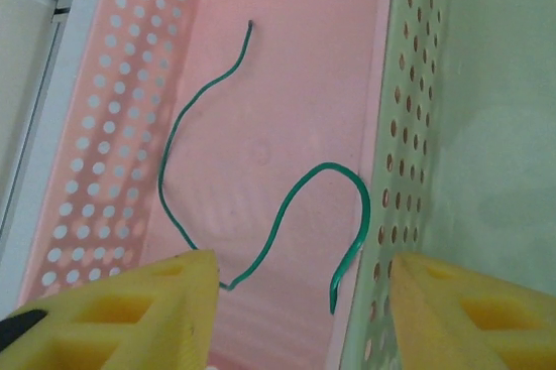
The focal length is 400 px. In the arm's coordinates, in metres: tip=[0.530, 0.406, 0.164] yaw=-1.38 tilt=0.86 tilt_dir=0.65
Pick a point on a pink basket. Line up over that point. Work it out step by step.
Pink basket: at (297, 108)
Going straight down, the gripper lands at: (423, 255)
Error right in the picture ≈ -0.075 m
Error up in the picture ≈ 0.093 m
Picture right, in the arm's axes = (cos(yaw), sin(yaw)) = (cos(-1.38), sin(-1.38)) = (0.190, -0.982)
Picture up, in the arm's axes = (-sin(yaw), cos(yaw)) = (0.982, 0.190)
Move = error right × picture right + error up × picture up = -0.075 × (0.190, -0.982) + 0.093 × (0.982, 0.190) = (0.077, 0.091) m
Goal = tip + move = (0.530, 0.406) + (0.077, 0.091) = (0.607, 0.497) m
Distance to move = √(0.077² + 0.091²) = 0.119 m
Lined up to begin with (within 0.02 m)? 0.119 ≥ 0.02, so no
